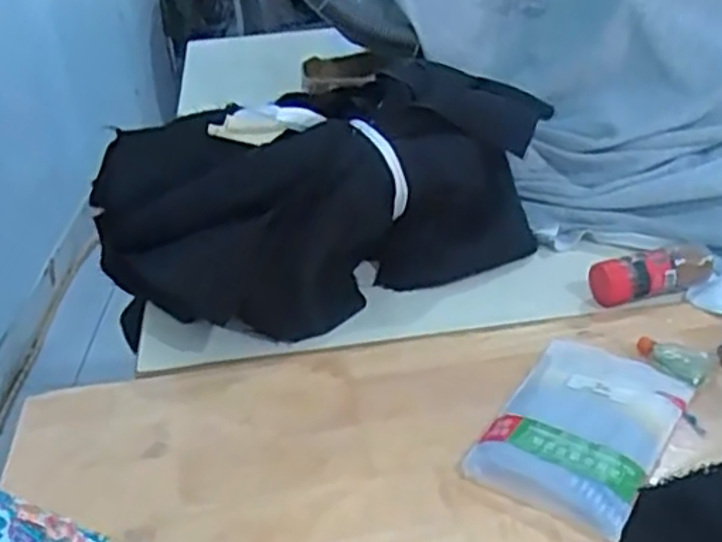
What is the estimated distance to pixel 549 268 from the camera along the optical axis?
2.610 feet

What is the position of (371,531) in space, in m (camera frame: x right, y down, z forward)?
(0.007, 0.169, 0.520)

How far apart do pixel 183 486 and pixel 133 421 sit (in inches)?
3.47

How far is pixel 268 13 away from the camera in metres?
2.787

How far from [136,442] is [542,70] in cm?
62.7

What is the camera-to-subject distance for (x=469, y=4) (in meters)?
1.056

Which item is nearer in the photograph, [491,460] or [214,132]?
[491,460]

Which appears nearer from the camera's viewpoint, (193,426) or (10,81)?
(193,426)

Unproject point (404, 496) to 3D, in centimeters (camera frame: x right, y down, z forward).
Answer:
(2.9, 15.2, 54.2)

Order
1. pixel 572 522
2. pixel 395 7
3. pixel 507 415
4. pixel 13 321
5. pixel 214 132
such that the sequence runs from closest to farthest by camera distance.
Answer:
pixel 572 522 < pixel 507 415 < pixel 214 132 < pixel 395 7 < pixel 13 321

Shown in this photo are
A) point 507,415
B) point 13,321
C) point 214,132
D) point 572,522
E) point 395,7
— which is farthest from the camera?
point 13,321

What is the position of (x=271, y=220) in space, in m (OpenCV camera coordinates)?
(-0.076, -0.043, 0.676)

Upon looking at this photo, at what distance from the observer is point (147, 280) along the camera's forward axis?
2.354ft

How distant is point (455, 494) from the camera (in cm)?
53.9

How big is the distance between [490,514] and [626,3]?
601 millimetres

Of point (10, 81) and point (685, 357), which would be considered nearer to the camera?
point (685, 357)

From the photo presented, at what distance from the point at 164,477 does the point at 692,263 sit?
1.626ft

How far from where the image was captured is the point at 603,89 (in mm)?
881

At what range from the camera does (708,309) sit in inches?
27.80

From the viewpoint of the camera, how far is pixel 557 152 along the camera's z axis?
2.904 ft

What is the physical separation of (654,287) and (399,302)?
0.233m

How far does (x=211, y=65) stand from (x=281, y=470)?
45.43 inches

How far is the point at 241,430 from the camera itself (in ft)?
2.005
